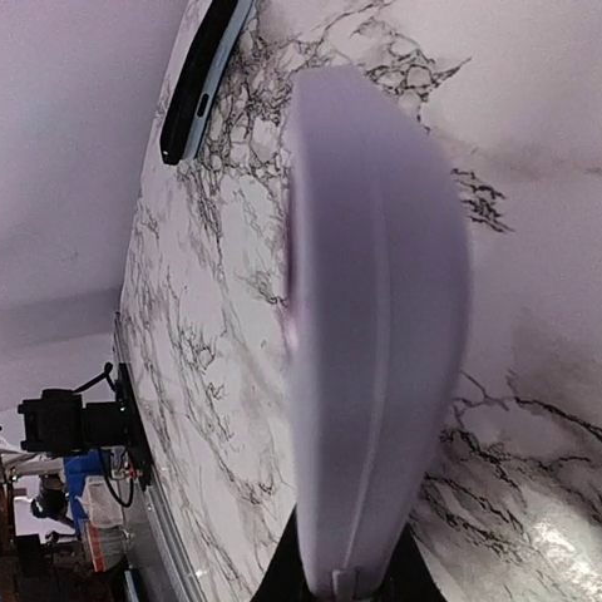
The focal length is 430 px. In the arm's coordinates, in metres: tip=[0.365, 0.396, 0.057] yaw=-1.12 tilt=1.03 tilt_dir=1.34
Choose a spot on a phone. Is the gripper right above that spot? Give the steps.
Phone: pixel (187, 116)
Spot straight below the gripper: (457, 478)
Offset right in the image ≈ -0.219 m
Offset up in the image ≈ 0.219 m
Image right, in the arm's axes = (cos(yaw), sin(yaw)) = (cos(-1.12), sin(-1.12)) = (0.436, -0.900)
Image up, in the arm's axes = (-sin(yaw), cos(yaw)) = (0.900, 0.436)
Move = offset right × image right + offset up × image up = -0.219 × (0.436, -0.900) + 0.219 × (0.900, 0.436) = (0.102, 0.293) m
New position = tip + move = (0.365, 0.396) + (0.102, 0.293) = (0.467, 0.689) m
Length of the move = √(0.102² + 0.293²) = 0.310 m
Lined up (within 0.02 m)? 0.310 ≥ 0.02, so no
